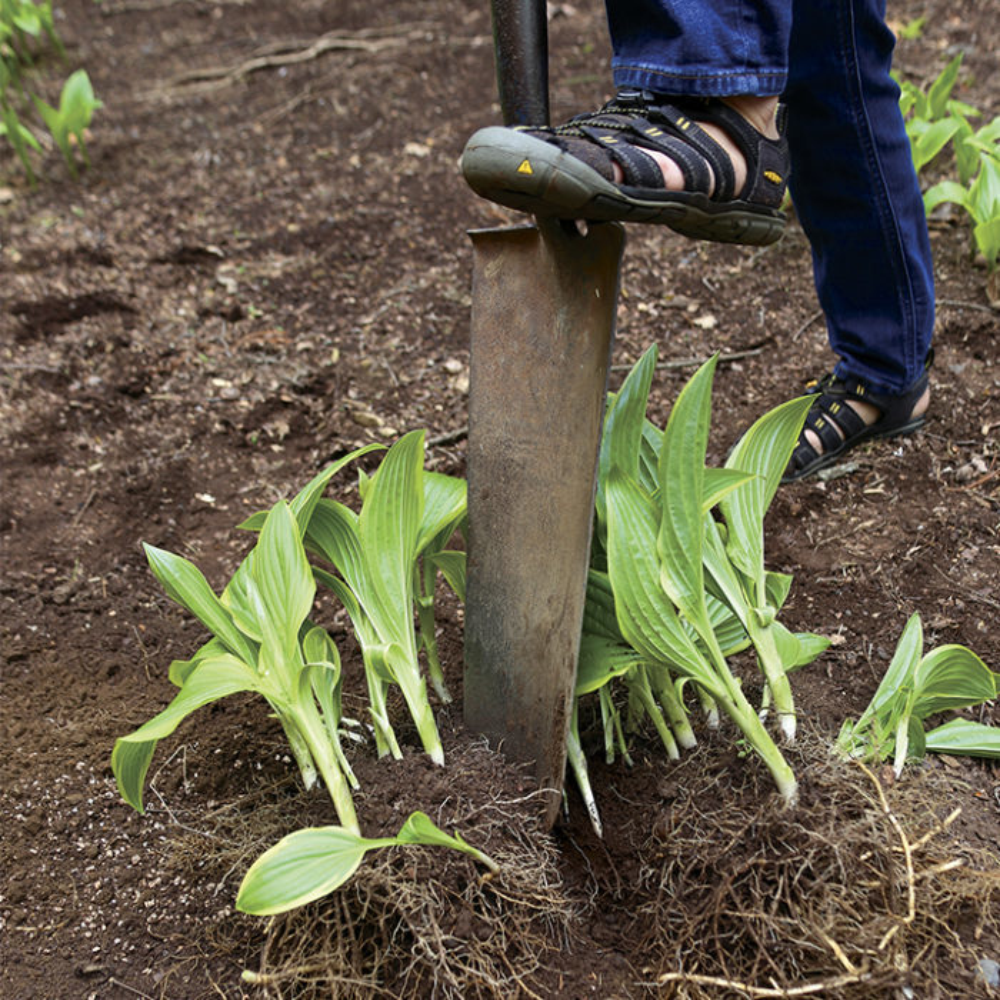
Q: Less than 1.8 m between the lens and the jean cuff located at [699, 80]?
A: Yes
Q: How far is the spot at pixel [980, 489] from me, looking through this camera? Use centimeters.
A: 156.0
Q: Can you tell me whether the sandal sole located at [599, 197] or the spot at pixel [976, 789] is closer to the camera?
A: sandal sole located at [599, 197]
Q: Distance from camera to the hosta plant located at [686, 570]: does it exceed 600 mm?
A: Yes
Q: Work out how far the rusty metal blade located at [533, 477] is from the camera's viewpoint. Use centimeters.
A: 113.4
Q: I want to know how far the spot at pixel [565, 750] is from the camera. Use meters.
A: 1.162
